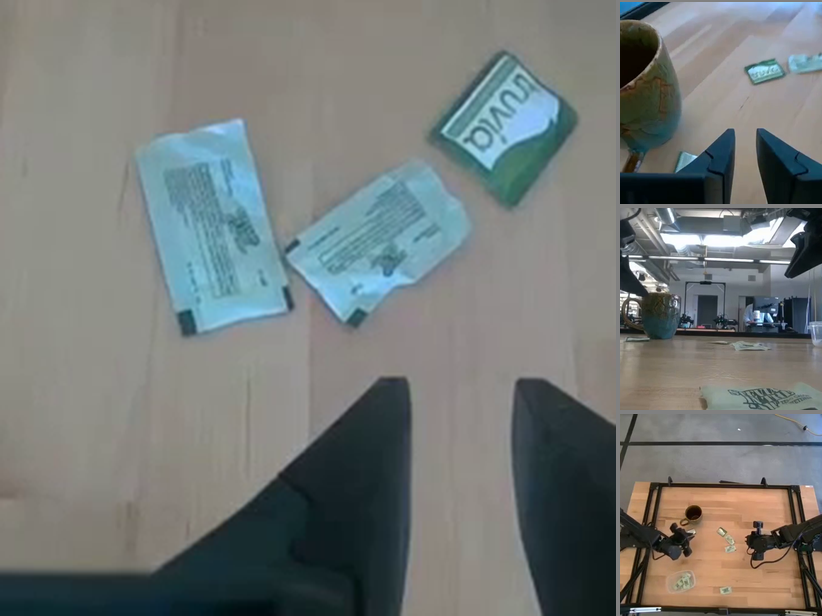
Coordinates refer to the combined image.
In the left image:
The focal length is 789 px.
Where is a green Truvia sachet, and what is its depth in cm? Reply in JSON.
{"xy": [505, 125], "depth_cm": 28.3}
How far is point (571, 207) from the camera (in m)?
0.286
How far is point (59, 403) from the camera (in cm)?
21.3
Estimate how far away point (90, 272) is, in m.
0.224
